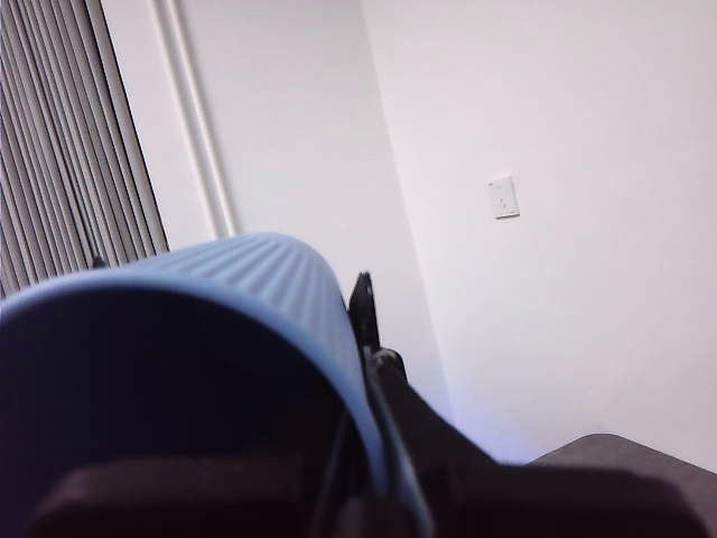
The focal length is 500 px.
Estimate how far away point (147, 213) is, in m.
1.37
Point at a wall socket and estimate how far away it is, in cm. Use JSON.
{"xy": [504, 196], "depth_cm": 108.1}
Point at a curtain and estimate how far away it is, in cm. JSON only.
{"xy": [56, 145], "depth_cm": 132.5}
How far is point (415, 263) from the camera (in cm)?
144.6
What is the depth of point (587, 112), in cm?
86.9
